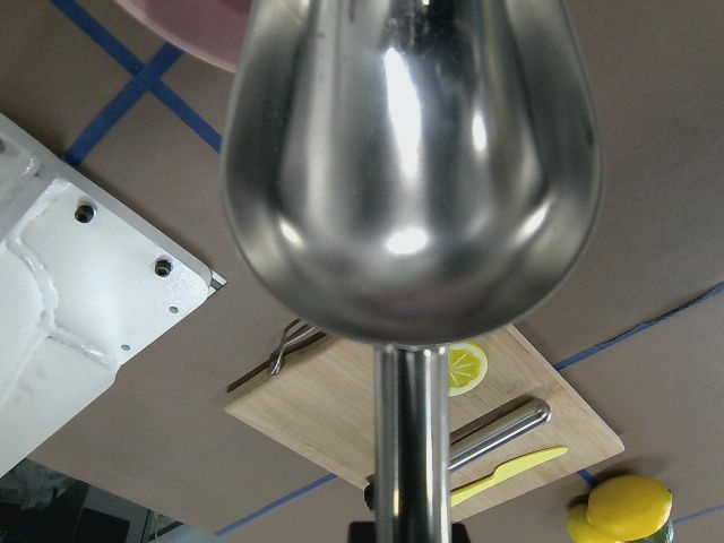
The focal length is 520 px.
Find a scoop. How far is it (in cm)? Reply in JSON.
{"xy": [411, 169], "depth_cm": 9.4}
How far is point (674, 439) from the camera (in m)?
0.56
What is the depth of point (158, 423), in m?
0.49
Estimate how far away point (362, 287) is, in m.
0.10
